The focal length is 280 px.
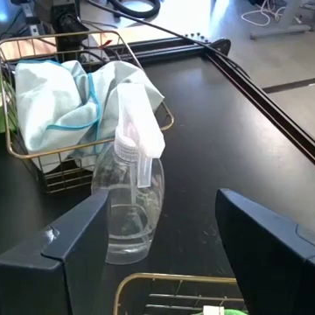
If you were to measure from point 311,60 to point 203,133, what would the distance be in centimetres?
261.8

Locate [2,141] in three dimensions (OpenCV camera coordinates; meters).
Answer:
(-0.276, -0.027, 0.495)

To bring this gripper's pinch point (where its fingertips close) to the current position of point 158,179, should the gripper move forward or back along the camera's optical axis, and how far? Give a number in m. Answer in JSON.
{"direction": "forward", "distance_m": 0.175}

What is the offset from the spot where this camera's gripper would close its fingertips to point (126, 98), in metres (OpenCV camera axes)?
(-0.030, -0.065, 0.117)

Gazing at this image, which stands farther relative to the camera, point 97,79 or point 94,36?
point 94,36

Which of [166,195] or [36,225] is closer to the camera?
[36,225]

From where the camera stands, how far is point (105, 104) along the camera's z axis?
431 millimetres

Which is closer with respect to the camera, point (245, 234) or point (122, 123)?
point (245, 234)

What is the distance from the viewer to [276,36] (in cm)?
292.6

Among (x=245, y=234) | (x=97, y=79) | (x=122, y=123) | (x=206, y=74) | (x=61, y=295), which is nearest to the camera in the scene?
(x=61, y=295)

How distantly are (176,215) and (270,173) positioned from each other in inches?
8.11

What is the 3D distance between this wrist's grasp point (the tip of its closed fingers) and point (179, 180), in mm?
384

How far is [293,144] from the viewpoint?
592 millimetres

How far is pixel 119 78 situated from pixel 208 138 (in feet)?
0.711

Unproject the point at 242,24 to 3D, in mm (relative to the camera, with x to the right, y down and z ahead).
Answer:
(896, -1406, 3026)

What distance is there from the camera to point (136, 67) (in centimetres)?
44.6

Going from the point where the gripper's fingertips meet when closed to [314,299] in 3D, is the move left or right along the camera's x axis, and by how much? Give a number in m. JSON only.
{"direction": "right", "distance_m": 0.027}

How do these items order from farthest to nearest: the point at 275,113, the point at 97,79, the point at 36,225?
the point at 275,113 > the point at 97,79 > the point at 36,225

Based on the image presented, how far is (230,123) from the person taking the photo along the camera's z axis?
60.7 cm

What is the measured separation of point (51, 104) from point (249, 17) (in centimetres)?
332.4

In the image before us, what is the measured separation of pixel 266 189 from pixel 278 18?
122.00 inches

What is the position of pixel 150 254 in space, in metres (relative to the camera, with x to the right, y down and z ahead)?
(-0.011, 0.136, 0.400)

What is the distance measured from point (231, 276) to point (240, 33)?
2948 millimetres

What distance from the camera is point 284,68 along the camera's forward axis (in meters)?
2.527

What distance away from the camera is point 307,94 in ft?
7.538

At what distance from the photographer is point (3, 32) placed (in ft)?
7.153

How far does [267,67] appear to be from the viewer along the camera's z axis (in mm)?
2506
